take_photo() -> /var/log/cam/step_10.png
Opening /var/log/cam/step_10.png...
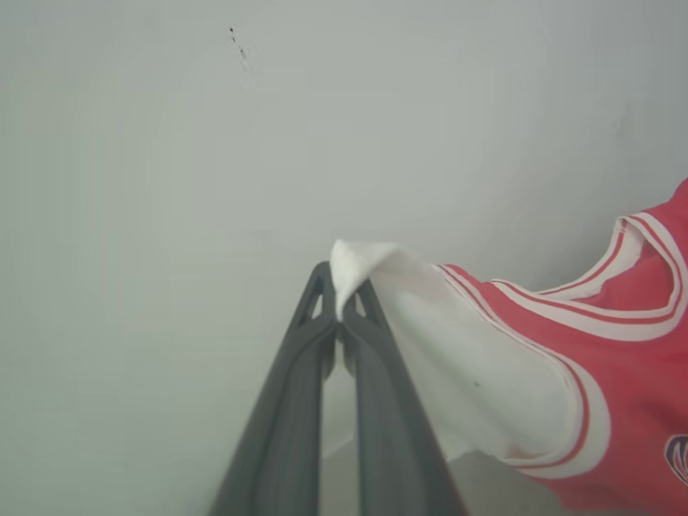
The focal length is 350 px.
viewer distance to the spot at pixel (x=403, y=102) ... 460 millimetres
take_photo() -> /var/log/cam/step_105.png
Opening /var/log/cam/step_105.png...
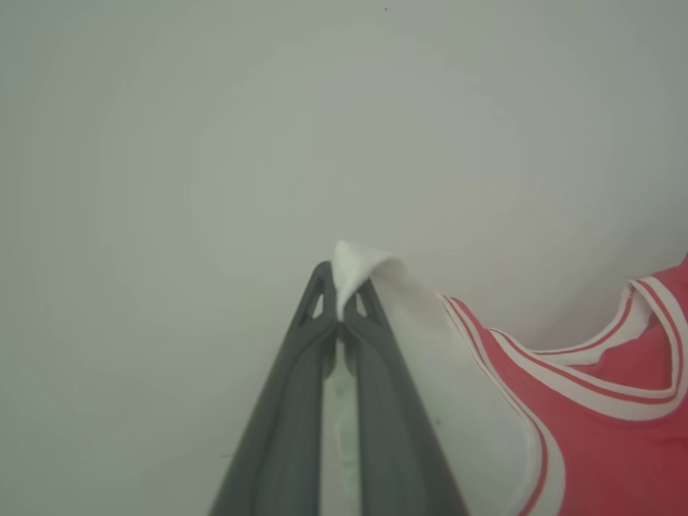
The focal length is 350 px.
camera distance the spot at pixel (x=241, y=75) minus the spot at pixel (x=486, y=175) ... -37 millimetres
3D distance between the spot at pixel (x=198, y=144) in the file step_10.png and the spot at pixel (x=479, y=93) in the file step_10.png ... 383 millimetres
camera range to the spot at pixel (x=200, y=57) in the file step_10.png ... 401 millimetres
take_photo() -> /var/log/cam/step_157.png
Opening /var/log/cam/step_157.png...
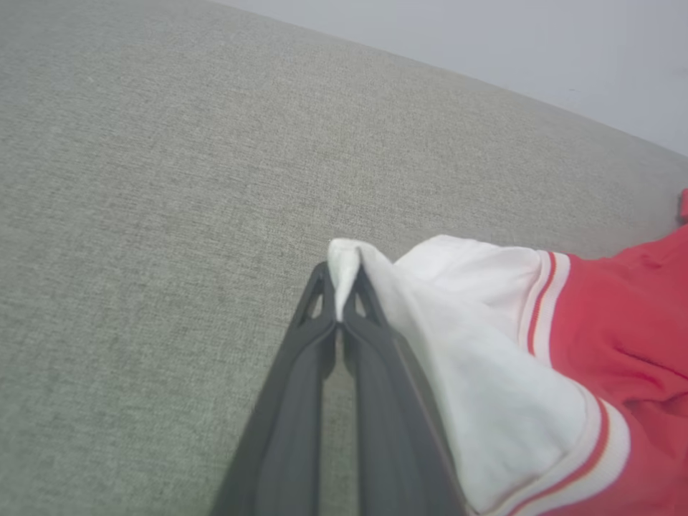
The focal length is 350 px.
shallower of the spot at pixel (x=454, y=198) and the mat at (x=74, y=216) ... the mat at (x=74, y=216)
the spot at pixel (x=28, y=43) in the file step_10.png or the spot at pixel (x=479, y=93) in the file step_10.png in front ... the spot at pixel (x=28, y=43) in the file step_10.png
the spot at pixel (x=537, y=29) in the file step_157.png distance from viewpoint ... 525 millimetres
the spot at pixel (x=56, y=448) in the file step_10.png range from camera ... 536 millimetres
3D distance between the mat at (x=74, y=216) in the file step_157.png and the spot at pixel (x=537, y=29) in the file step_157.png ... 664 millimetres
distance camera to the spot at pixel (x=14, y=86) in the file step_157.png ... 198 millimetres
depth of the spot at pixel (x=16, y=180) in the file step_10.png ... 402 millimetres
